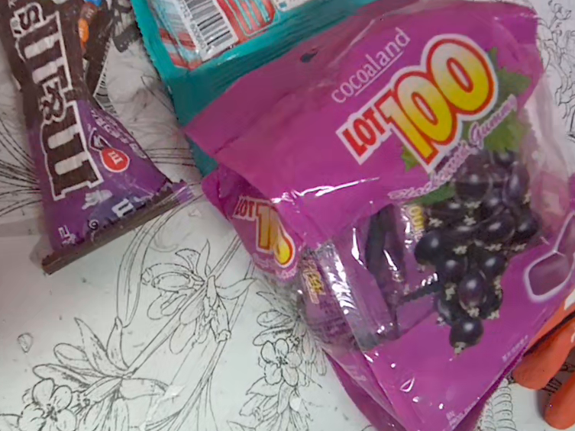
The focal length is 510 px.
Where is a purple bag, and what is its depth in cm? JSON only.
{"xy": [397, 192], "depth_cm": 17.9}
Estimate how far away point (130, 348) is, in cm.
21.1
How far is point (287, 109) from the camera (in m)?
0.183
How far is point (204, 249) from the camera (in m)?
0.234
